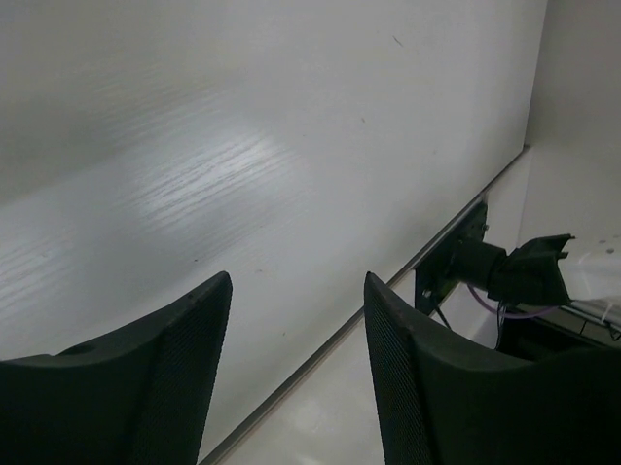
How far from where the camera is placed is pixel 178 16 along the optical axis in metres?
0.187

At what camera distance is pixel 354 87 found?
0.295 metres

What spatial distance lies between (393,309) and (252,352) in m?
0.221

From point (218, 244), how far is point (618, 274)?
0.395 metres

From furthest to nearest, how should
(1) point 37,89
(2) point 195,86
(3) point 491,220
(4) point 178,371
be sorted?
(3) point 491,220 > (2) point 195,86 > (1) point 37,89 > (4) point 178,371

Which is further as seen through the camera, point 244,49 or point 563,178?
point 563,178

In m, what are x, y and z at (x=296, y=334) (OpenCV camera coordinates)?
(-0.012, 0.090, 0.337)

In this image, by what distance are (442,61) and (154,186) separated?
311mm

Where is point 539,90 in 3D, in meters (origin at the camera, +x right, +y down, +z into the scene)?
(0.371, -0.229, 0.614)

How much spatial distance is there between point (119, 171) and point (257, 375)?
20.2 cm

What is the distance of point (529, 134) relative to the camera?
2.165ft

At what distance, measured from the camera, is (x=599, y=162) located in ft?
2.009

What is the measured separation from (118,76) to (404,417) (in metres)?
0.182

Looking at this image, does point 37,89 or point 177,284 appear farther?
point 177,284

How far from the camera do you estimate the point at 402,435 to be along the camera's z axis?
0.280 feet

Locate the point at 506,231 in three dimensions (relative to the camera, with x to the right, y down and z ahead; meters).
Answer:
(0.365, -0.003, 0.707)

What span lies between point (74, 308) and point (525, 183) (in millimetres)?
734

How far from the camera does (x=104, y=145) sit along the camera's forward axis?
0.180 m

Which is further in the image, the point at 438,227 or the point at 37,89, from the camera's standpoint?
the point at 438,227

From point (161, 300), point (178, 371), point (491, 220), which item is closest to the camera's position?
point (178, 371)

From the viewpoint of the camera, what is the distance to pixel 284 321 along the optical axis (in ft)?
1.049

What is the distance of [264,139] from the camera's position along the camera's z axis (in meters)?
0.247

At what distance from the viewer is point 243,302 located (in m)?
0.278
